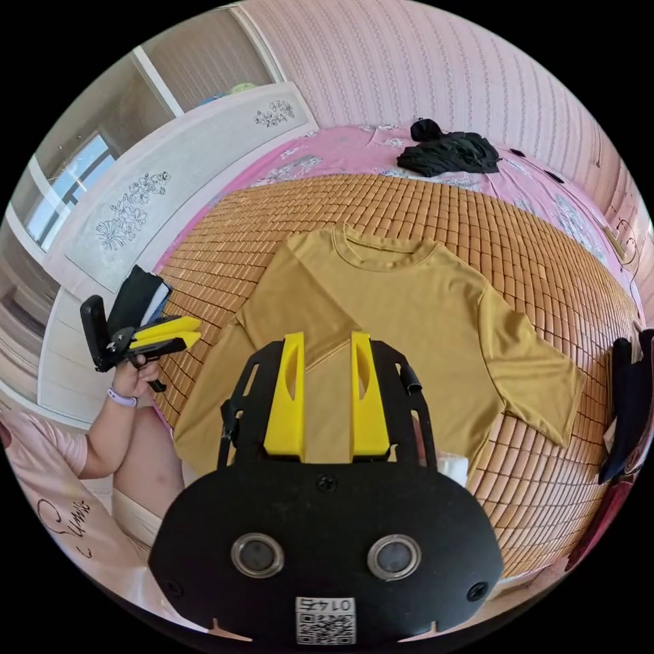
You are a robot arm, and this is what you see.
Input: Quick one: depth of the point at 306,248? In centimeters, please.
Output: 38 cm.
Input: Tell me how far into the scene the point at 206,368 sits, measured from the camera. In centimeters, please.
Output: 32 cm.
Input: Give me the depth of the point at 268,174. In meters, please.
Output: 0.73 m.
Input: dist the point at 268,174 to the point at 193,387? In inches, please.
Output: 39 in.
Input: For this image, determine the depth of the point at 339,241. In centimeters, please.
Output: 37 cm.
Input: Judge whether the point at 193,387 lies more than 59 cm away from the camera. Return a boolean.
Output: False
